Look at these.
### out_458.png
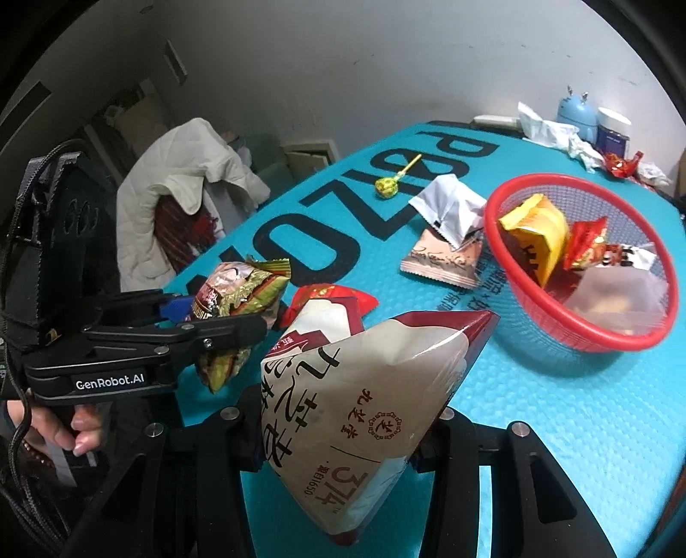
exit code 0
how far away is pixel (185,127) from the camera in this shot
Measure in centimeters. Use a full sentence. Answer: The camera is separated from pixel (185,127) by 57 centimeters.
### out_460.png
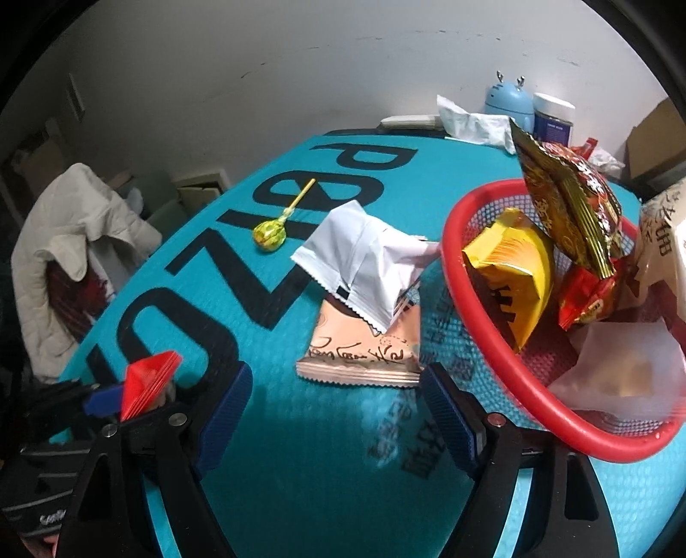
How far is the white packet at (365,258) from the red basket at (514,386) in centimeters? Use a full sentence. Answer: The white packet at (365,258) and the red basket at (514,386) sit about 9 centimeters from each other.
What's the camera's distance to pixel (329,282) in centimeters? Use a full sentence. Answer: The distance between the lens and pixel (329,282) is 15 centimeters.
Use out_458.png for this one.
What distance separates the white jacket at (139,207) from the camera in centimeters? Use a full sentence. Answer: The white jacket at (139,207) has a depth from the camera of 63 centimeters.
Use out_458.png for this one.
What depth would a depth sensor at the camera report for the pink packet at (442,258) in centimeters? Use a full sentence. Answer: In camera coordinates, the pink packet at (442,258) has a depth of 19 centimeters.
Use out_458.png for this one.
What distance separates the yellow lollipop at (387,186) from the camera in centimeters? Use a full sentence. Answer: The distance from the camera to the yellow lollipop at (387,186) is 30 centimeters.
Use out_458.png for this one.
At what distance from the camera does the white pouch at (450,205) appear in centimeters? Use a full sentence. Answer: The estimated depth of the white pouch at (450,205) from the camera is 20 centimeters.
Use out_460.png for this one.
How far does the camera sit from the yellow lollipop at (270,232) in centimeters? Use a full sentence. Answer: The distance between the lens and the yellow lollipop at (270,232) is 21 centimeters.
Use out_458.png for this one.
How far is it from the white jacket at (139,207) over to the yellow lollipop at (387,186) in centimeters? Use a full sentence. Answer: The white jacket at (139,207) and the yellow lollipop at (387,186) sit about 77 centimeters from each other.
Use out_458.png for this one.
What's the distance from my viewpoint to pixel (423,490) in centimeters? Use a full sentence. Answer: Seen from the camera, pixel (423,490) lies at a depth of 11 centimeters.
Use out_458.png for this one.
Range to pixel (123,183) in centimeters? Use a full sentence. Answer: The camera sees pixel (123,183) at a depth of 63 centimeters.
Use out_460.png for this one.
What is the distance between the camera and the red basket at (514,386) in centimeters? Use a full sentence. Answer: The estimated depth of the red basket at (514,386) from the camera is 7 centimeters.
